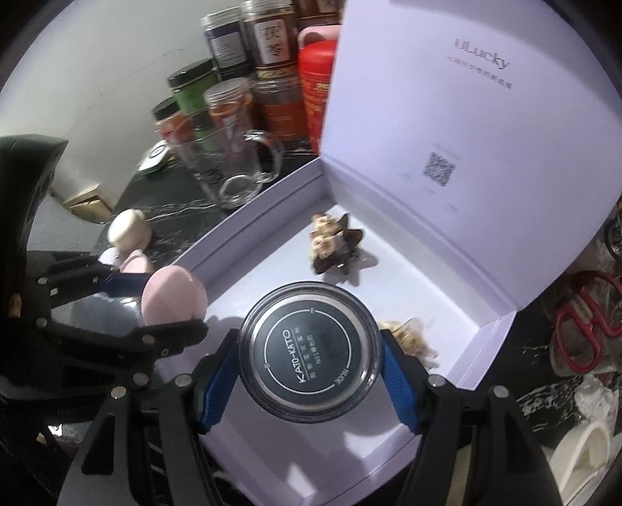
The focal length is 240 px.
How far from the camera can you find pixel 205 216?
0.803ft

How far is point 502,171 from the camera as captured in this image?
0.083 metres

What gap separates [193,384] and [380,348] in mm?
73

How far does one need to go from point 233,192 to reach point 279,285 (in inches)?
4.49

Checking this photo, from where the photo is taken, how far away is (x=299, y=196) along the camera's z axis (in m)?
0.211

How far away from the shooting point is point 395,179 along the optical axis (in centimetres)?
13.9

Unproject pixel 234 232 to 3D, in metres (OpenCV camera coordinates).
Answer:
(-0.066, -0.023, 0.190)

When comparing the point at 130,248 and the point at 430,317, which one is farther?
the point at 130,248

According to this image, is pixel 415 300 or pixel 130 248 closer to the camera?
pixel 415 300

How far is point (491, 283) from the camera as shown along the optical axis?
11.3 cm

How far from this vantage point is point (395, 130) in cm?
12.0

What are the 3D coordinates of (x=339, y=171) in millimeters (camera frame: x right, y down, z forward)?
(21, -71, 177)

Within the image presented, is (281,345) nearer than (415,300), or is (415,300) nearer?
(281,345)

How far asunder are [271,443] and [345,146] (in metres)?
0.223

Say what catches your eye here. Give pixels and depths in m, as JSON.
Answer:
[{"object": "round black-lidded tin", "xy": [309, 352], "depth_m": 0.087}]

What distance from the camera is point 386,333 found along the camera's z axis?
98 millimetres

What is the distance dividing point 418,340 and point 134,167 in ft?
2.334

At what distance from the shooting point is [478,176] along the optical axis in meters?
0.095
